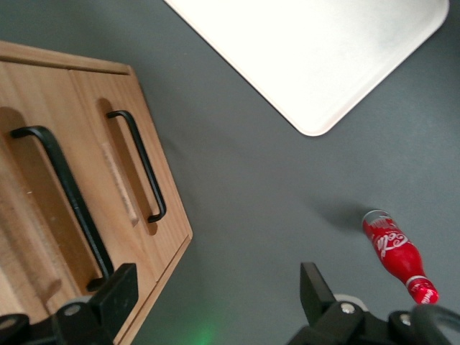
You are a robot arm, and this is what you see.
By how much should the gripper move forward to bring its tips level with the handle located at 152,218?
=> Projected onto the approach axis, the distance from the fingertips to the handle located at 152,218 comes to 0.253 metres.
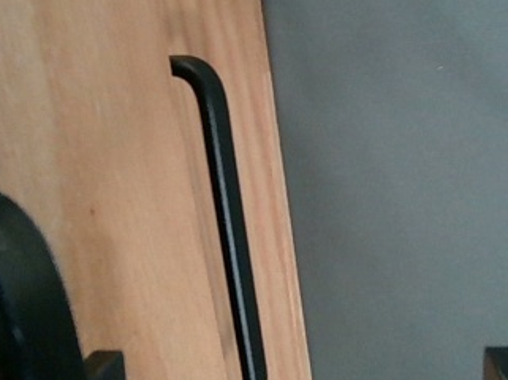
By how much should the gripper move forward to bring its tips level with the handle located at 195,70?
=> Projected onto the approach axis, the distance from the fingertips to the handle located at 195,70 comes to 0.098 metres.
